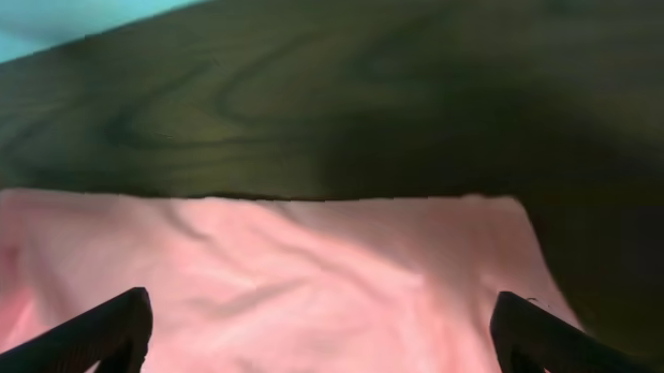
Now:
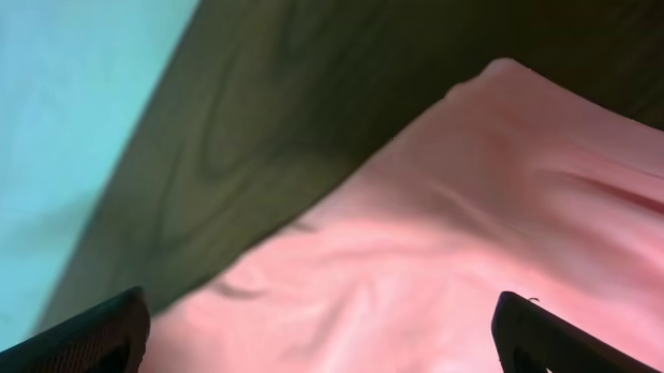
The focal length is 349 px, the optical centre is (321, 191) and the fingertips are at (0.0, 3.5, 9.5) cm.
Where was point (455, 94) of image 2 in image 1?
[472, 200]
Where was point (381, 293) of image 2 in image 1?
[318, 301]
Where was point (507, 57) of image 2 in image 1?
[521, 202]
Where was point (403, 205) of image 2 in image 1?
[389, 251]
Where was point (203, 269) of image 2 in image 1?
[149, 181]
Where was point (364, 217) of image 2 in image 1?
[348, 239]
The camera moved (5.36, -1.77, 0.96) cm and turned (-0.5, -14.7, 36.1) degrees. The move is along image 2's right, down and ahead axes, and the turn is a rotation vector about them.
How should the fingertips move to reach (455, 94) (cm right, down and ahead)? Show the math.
Same point in image 1: (472, 200)
Lens distortion: small
Without the rotation = (472, 200) rotated by (0.5, 14.7, -36.1) degrees = (558, 63)
Shift in x = 558 - 455 = 103 px
Pixels from centre = 558 - 321 = 237 px
Depth = (focal length · move right - pixels from centre · move ahead) / shift = (349 · 5.36 - 237 · 0.96) / 103 = (1870.64 - 227.52) / 103 = 1643.12 / 103 = 16.0 cm
Right of the camera = (x - centre x) · depth / focal length = (455 - 321) · 16.0 / 349 = 6.1 cm
Down from the camera = (y - centre y) · depth / focal length = (94 - 191) · 16.0 / 349 = -4.4 cm
Offset = (right, down, depth) - fingertips = (6.1, -4.4, 16.0) - (0.0, 3.5, 9.5) = (6.1, -7.9, 6.5) cm
Between the fingers? no
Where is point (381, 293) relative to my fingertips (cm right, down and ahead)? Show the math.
Same point in image 1: (318, 301)
Lens distortion: small
Without the rotation = (318, 301) rotated by (0.5, 14.7, -36.1) degrees = (473, 255)
Shift in x = 473 - 381 = 92 px
Pixels from centre = 473 - 321 = 152 px
Depth = (focal length · move right - pixels from centre · move ahead) / shift = (349 · 5.36 - 152 · 0.96) / 92 = (1870.64 - 145.92) / 92 = 1724.72 / 92 = 18.7 cm
Right of the camera = (x - centre x) · depth / focal length = (381 - 321) · 18.7 / 349 = 3.2 cm
Down from the camera = (y - centre y) · depth / focal length = (293 - 191) · 18.7 / 349 = 5.5 cm
Offset = (right, down, depth) - fingertips = (3.2, 5.5, 18.7) - (0.0, 3.5, 9.5) = (3.2, 2.0, 9.2) cm
Between the fingers? no
